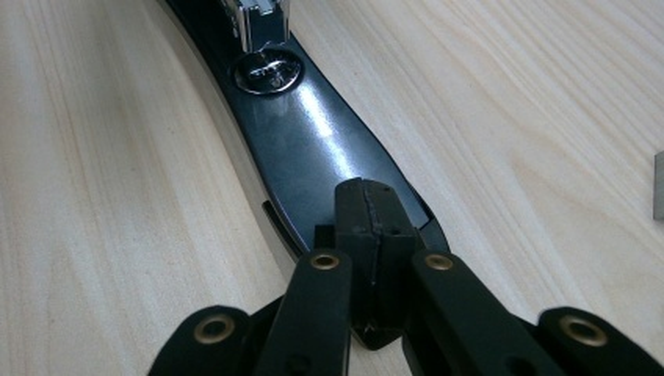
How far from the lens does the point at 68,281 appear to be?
0.118 meters

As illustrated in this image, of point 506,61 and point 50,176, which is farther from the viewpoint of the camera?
point 506,61

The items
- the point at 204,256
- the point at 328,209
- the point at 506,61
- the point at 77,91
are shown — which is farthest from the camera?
the point at 506,61

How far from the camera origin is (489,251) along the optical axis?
13.2cm

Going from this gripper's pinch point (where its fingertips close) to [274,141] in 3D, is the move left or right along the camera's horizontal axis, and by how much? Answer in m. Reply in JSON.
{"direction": "left", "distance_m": 0.031}

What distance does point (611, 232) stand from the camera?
138 mm

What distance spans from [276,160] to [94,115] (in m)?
0.084

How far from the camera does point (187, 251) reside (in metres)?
0.125

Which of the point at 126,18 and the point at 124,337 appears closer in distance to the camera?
the point at 124,337

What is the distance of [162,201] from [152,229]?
11mm

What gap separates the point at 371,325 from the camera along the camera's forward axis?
8.1 centimetres

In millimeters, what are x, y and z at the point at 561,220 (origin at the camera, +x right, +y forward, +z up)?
(94, 139, -13)

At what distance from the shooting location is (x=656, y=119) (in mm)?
162

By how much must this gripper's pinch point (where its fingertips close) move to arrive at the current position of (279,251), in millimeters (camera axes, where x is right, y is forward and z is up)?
(-28, 14, -17)

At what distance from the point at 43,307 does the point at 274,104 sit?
4.25 inches

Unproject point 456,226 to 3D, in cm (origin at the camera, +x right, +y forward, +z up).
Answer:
(5.0, 13.5, -1.5)

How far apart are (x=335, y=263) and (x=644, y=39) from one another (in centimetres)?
22.2

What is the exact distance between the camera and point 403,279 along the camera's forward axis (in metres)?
0.077

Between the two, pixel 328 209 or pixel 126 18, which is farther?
pixel 126 18

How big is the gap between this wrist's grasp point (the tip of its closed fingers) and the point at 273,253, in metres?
0.038

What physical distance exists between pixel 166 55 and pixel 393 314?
151 mm

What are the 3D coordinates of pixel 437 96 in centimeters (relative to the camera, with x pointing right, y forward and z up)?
(5.0, 15.8, 4.3)

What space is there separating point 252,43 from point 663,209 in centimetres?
17.9

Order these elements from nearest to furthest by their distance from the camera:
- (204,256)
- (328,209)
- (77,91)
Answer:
(328,209), (204,256), (77,91)

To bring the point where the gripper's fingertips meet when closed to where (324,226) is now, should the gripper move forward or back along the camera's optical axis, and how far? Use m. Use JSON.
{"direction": "back", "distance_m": 0.017}

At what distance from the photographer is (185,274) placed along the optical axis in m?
0.121

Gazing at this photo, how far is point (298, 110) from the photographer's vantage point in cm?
13.7
